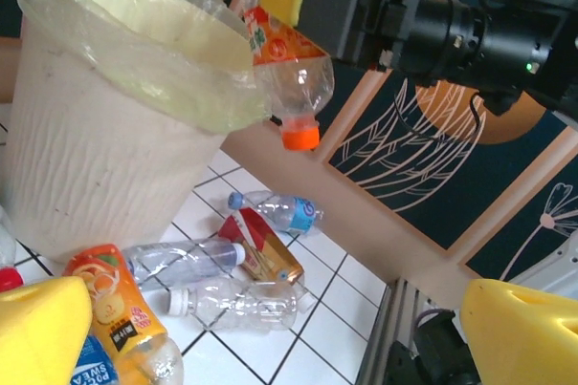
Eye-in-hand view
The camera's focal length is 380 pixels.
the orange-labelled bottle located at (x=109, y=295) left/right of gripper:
left
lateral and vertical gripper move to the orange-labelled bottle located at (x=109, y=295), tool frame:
16.5 cm left; 22.1 cm down
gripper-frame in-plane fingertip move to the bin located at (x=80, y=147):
18.5 cm left; 7.9 cm down
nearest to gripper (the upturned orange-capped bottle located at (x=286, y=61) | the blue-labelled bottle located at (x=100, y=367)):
the upturned orange-capped bottle
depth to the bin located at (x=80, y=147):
36.2 cm
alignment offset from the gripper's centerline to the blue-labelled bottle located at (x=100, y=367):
14.6 cm left; 22.7 cm down
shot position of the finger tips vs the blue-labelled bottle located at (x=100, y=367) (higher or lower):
higher
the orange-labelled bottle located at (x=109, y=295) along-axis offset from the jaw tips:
20.9 cm
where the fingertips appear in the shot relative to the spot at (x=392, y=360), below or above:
above
